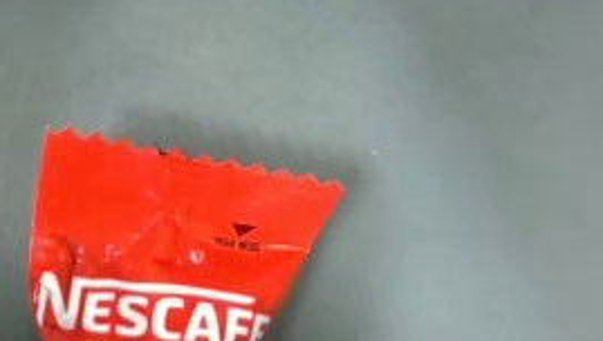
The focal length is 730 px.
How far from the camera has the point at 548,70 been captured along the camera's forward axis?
10.6 centimetres

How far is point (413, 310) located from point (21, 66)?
0.199 ft

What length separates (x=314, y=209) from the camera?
94mm

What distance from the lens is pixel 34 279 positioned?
0.273 ft

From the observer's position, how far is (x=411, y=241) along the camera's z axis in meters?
0.10

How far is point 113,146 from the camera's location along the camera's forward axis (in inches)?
3.45

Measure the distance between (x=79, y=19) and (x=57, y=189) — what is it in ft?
0.07

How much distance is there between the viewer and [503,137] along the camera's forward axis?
0.343 feet

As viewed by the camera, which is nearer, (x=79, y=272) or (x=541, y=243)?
(x=79, y=272)

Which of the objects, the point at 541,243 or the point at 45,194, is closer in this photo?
the point at 45,194

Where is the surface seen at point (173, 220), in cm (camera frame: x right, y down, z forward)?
(-1.5, 0.6, 8.7)

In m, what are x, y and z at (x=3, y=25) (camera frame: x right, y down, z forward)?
(-0.037, -0.018, 0.088)

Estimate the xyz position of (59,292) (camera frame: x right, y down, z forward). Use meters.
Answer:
(-0.029, 0.014, 0.083)

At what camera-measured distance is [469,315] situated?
0.10 metres

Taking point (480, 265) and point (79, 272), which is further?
point (480, 265)

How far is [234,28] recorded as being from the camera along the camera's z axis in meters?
0.10

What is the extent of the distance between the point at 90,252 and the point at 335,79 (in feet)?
0.13

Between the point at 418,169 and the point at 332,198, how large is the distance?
13mm

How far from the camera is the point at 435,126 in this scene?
0.10 meters

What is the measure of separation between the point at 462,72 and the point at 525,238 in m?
0.02

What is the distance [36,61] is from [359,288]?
51mm
